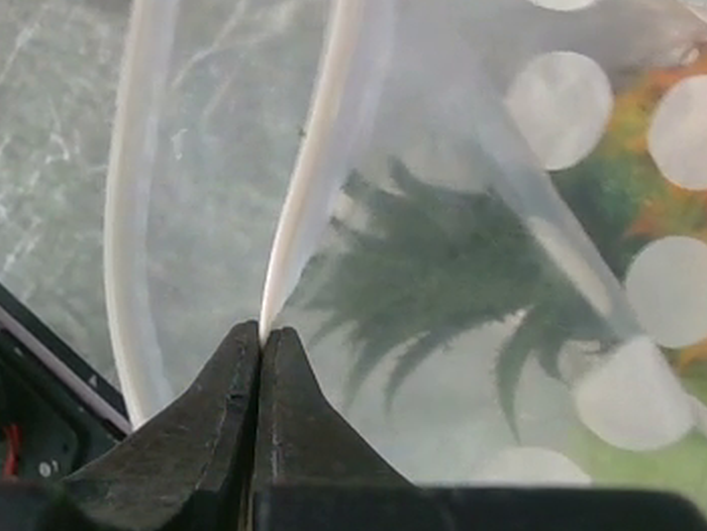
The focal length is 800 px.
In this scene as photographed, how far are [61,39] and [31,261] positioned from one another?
0.156 metres

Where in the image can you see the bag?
(600,269)

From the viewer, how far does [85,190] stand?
510 millimetres

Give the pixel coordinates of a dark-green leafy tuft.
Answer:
[439,269]

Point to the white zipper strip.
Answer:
(336, 69)

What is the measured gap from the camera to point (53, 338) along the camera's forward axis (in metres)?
0.542

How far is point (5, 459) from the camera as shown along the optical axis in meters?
0.565

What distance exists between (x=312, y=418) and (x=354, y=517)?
65mm

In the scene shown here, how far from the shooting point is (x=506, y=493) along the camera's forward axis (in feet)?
0.114

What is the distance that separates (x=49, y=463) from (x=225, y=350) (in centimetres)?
46.8

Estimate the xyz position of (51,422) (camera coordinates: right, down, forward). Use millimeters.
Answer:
(-207, 108, 533)

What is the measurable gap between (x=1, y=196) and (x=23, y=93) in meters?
0.078

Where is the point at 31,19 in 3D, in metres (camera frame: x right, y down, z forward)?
(-0.221, -0.169, 0.523)

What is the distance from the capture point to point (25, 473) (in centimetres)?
55.2

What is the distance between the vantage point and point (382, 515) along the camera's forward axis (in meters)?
0.034

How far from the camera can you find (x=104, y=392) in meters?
0.520

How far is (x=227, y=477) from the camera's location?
3.17 inches
